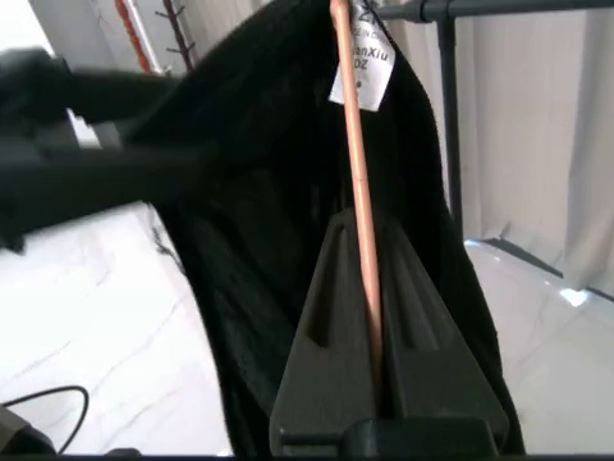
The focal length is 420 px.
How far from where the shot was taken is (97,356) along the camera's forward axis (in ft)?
5.959

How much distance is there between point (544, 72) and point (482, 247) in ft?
2.609

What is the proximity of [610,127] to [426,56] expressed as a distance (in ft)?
2.329

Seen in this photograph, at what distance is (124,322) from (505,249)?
1753 millimetres

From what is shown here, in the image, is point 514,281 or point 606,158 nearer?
point 606,158

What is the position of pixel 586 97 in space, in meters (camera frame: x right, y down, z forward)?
(0.807, -0.383, 1.158)

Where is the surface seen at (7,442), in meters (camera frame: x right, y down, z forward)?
(-0.282, 0.199, 0.399)

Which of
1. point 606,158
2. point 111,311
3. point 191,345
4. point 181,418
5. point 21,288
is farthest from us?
point 21,288

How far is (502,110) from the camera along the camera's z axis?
145.3 cm

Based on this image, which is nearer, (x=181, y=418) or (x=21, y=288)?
(x=181, y=418)

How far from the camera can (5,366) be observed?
1921mm

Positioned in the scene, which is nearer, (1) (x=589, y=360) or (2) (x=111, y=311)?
(1) (x=589, y=360)

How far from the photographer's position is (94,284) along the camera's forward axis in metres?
2.347

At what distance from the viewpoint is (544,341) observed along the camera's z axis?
1338 millimetres

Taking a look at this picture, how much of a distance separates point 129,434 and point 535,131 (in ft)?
5.628

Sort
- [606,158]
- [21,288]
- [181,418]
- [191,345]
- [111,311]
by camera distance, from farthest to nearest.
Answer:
[21,288], [111,311], [191,345], [181,418], [606,158]

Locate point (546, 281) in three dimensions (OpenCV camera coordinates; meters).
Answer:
(0.913, 0.192, 1.540)

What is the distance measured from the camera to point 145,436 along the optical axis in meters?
1.407

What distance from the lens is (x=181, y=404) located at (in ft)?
4.853

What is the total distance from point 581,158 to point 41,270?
2.927 m

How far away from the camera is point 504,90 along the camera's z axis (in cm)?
139.9

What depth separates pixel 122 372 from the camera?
1699mm

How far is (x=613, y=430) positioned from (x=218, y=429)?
114.4 centimetres
